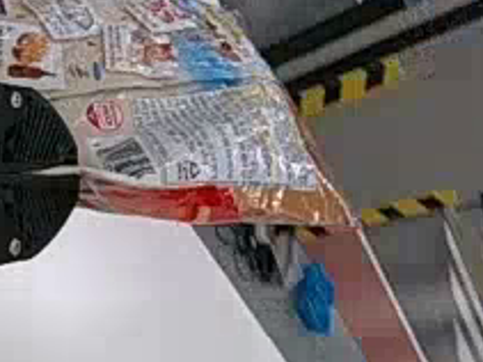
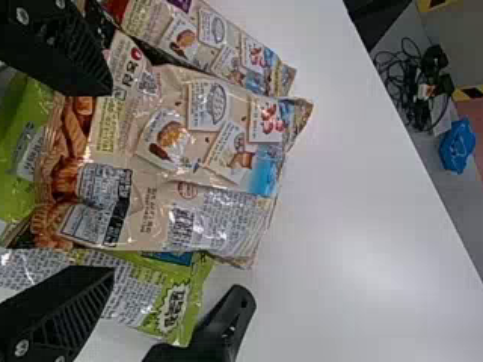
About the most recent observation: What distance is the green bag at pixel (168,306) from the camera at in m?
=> 0.31 meters
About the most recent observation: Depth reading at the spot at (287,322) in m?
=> 0.44 meters
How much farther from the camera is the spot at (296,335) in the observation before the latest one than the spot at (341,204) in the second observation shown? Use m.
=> 1.80 meters
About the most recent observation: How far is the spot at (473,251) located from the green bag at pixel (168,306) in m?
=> 2.85 meters
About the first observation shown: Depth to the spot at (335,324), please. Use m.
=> 2.72 meters
